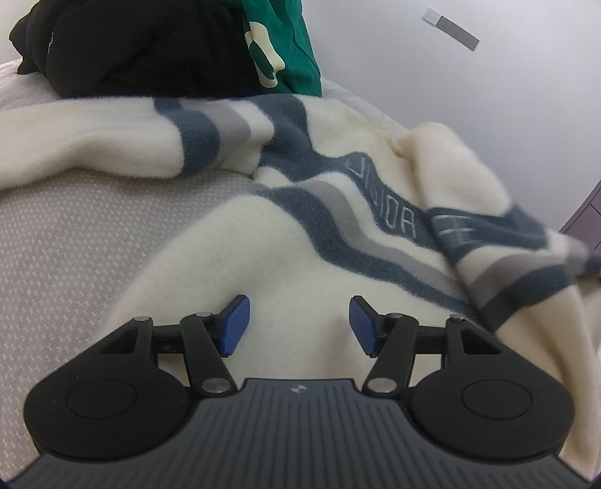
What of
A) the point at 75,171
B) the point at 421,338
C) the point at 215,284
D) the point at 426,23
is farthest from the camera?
the point at 426,23

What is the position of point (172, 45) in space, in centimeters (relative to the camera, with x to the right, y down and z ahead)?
(-15.5, -23.2, 24.7)

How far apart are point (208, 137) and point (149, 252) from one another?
0.109 m

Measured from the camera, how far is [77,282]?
0.433ft

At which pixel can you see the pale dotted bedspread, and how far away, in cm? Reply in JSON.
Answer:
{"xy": [75, 232], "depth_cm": 14.8}

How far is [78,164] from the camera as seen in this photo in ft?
0.524

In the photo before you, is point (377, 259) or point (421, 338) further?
point (377, 259)

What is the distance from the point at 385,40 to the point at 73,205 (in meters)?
1.812

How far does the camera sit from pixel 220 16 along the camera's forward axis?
0.877 feet

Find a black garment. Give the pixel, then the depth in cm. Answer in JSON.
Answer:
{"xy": [142, 46], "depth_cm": 22.3}

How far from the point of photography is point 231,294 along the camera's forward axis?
0.474 feet

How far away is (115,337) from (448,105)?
1.820m

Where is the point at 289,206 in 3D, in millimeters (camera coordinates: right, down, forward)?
(-8, -22, 188)

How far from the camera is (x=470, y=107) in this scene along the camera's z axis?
4.311ft

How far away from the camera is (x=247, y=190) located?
0.255 meters

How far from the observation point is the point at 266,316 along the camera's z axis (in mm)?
155

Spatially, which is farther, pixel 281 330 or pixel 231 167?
pixel 231 167

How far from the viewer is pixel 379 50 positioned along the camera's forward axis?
4.539ft

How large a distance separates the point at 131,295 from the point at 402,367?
12.0 centimetres
